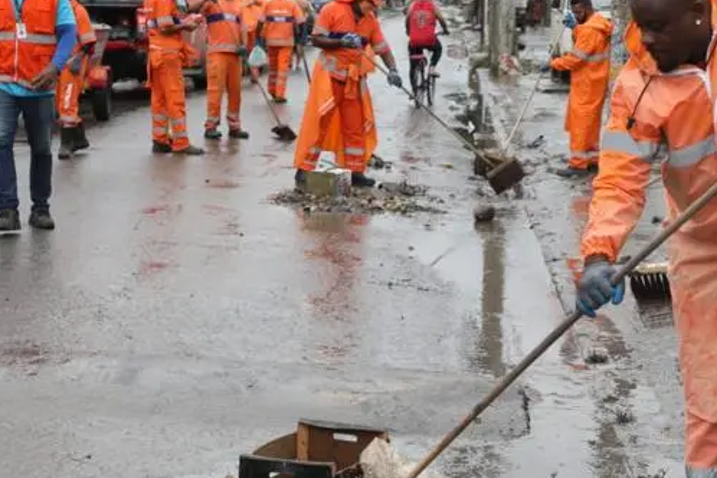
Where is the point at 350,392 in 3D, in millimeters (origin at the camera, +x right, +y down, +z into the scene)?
(-34, 669, 6979)

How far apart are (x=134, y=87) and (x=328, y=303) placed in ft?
62.1

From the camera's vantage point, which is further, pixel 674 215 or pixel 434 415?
pixel 434 415

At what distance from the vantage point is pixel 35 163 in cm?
1125

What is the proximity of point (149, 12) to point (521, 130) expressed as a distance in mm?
5333

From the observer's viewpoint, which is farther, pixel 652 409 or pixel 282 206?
pixel 282 206

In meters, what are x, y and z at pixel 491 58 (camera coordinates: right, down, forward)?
(2.70, -3.66, 32.37)

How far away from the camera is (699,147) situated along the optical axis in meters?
4.57

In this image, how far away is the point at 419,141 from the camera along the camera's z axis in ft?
61.5

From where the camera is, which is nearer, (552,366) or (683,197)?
(683,197)

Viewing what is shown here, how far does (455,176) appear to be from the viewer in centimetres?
1538

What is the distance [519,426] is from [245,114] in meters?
15.8

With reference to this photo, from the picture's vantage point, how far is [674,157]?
463 cm

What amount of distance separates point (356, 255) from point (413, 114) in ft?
40.9

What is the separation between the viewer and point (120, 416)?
6562 millimetres

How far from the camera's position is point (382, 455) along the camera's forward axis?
5.28 meters

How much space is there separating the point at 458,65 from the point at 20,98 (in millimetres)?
26129

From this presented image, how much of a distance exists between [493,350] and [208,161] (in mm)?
8208

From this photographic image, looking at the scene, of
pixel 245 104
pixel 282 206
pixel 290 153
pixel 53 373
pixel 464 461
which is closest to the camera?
pixel 464 461

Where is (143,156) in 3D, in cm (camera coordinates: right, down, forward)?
(-215, -83, 1615)

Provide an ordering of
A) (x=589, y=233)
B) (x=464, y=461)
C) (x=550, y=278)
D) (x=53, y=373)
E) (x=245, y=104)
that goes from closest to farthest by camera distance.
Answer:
(x=589, y=233) → (x=464, y=461) → (x=53, y=373) → (x=550, y=278) → (x=245, y=104)

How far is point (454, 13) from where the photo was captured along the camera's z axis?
7947 centimetres

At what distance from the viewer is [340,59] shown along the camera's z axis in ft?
43.3
